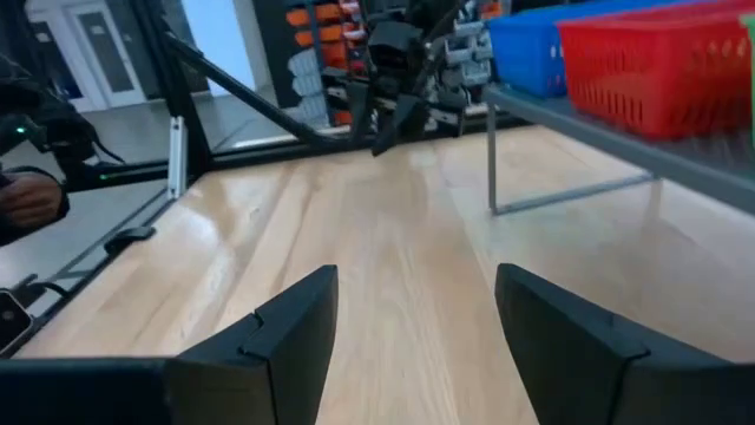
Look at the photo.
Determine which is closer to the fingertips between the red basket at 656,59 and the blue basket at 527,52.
the red basket
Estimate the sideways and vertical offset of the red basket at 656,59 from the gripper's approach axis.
right by 5.0 inches; up by 2.4 inches
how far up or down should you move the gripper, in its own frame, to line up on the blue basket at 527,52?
up by 2.7 inches
